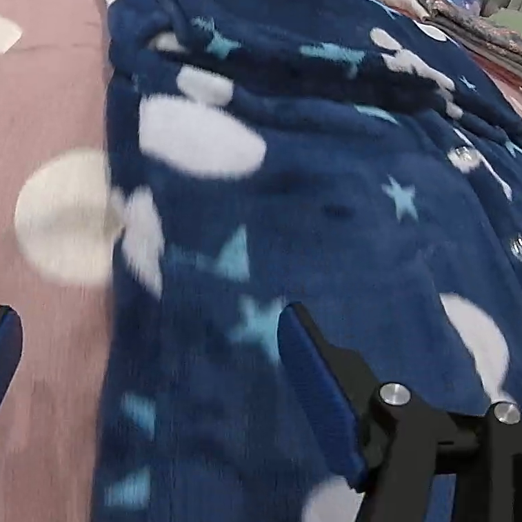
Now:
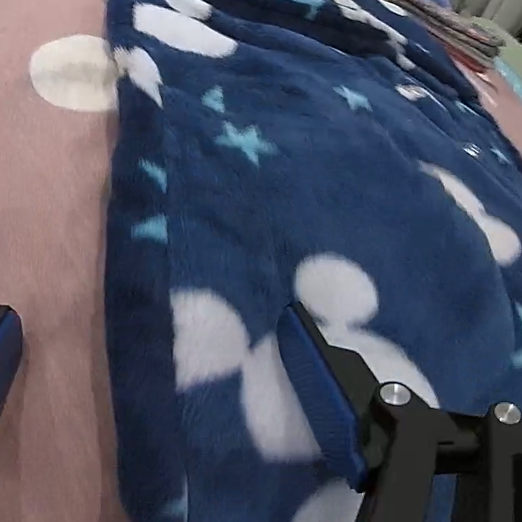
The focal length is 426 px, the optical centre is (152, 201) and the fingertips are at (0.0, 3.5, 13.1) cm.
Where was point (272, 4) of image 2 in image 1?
[305, 67]
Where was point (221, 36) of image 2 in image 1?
[245, 132]
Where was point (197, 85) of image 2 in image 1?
[216, 233]
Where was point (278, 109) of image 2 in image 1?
[315, 244]
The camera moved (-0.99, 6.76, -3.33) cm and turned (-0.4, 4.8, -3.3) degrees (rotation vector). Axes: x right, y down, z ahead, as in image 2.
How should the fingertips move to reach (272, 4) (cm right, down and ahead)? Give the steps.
In image 1: (305, 67)
Lens distortion: too large to triangulate
Depth by eye ≈ 29.3 cm
Right of the camera ≈ 9.3 cm
Down from the camera ≈ -15.2 cm
Offset = (right, down, depth) − fingertips = (9.3, -15.2, 29.3) − (0.0, 3.5, 13.1) = (9.3, -18.7, 16.2) cm
Between the fingers? no
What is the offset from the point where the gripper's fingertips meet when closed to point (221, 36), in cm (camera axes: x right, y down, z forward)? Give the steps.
In image 1: (245, 132)
Lens distortion: too large to triangulate
Depth by eye ≈ 24.1 cm
Right of the camera ≈ 4.1 cm
Down from the camera ≈ -10.0 cm
Offset = (right, down, depth) − fingertips = (4.1, -10.0, 24.1) − (0.0, 3.5, 13.1) = (4.1, -13.5, 11.0) cm
Between the fingers? no
